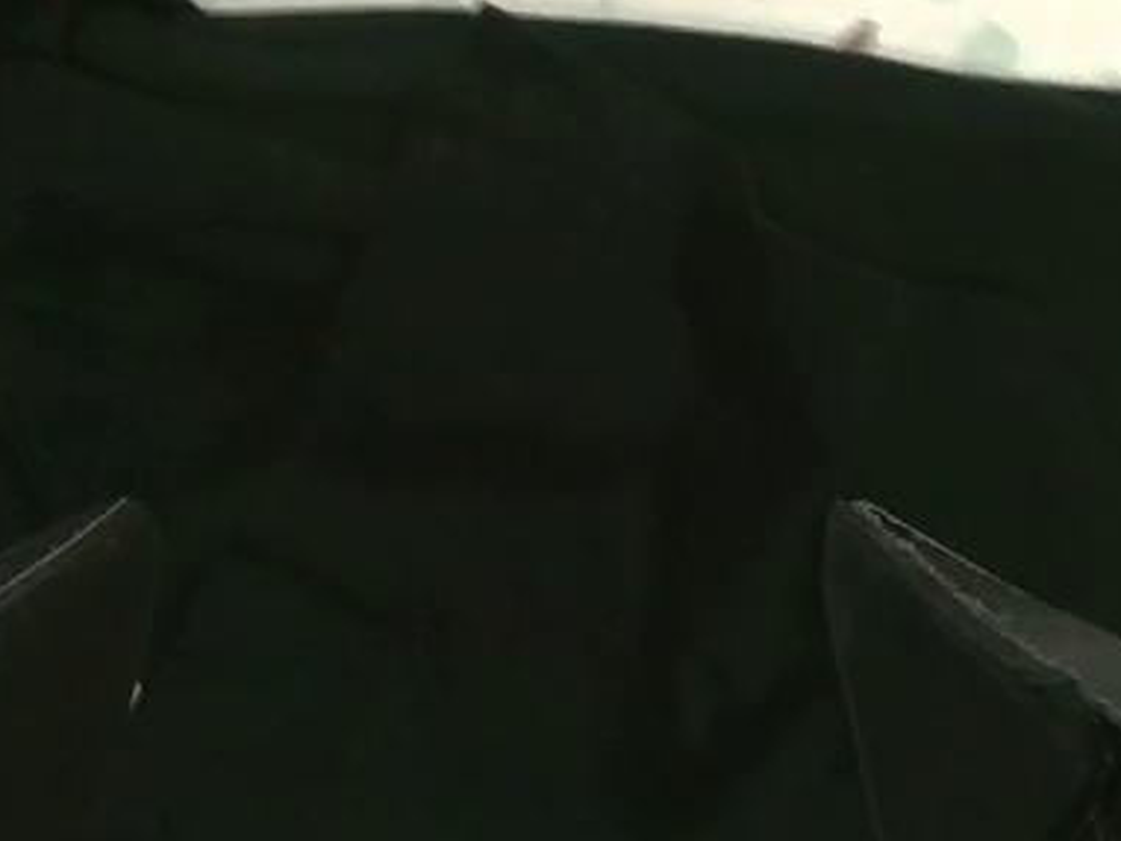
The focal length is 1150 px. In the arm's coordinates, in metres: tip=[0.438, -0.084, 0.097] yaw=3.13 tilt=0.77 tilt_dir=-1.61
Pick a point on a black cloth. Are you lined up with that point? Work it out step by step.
Black cloth: at (486, 339)
Where the gripper would land, going straight down: (489, 431)
Error right in the picture ≈ -0.001 m
Error up in the picture ≈ 0.019 m
Picture right, in the arm's axes = (cos(yaw), sin(yaw)) = (cos(3.13), sin(3.13)) = (-1.000, 0.012)
Picture up, in the arm's axes = (-sin(yaw), cos(yaw)) = (-0.012, -1.000)
Move = error right × picture right + error up × picture up = -0.001 × (-1.000, 0.012) + 0.019 × (-0.012, -1.000) = (0.001, -0.019) m
Goal = tip + move = (0.438, -0.084) + (0.001, -0.019) = (0.439, -0.103) m
Distance to move = √(0.001² + (-0.019)²) = 0.019 m
Lined up (within 0.02 m)? 0.019 < 0.02, so yes
